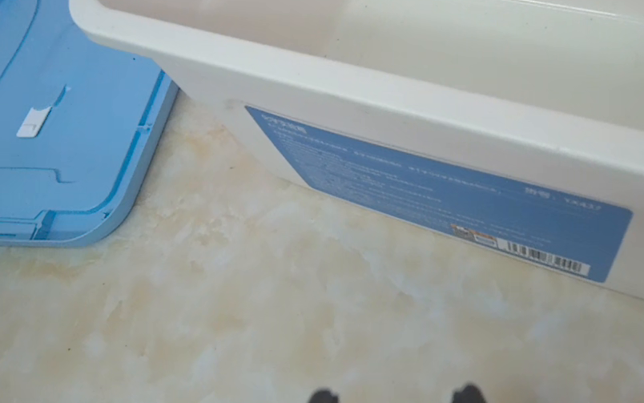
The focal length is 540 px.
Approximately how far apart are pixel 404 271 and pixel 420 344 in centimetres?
4.0

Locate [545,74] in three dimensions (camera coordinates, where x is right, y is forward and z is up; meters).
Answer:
(0.155, 0.348, 0.082)

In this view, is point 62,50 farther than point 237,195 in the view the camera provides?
Yes

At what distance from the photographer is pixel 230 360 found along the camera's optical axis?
0.344m

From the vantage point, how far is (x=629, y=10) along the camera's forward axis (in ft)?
1.116

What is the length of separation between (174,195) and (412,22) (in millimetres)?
214

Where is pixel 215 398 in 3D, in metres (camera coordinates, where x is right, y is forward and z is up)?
(-0.058, 0.338, -0.101)

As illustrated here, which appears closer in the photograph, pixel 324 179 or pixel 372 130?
pixel 372 130

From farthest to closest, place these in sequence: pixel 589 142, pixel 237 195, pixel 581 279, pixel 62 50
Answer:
pixel 62 50, pixel 237 195, pixel 581 279, pixel 589 142

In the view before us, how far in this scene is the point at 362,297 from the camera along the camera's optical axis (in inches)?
13.14

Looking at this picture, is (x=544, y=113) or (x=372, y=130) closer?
(x=544, y=113)

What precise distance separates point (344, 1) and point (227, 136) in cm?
13.6

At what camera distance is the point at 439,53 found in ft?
1.255

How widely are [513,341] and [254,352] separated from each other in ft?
0.489

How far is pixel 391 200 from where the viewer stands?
303mm

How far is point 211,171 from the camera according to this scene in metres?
0.406

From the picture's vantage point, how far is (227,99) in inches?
10.47

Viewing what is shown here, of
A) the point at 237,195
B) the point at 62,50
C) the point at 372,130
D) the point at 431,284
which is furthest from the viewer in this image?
the point at 62,50

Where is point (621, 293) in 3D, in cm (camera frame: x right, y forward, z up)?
(16.0, 28.0, -4.5)

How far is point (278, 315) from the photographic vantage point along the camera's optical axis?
1.136 feet

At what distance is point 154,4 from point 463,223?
0.627 ft

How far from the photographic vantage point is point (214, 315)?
1.179ft

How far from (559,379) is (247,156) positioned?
242mm
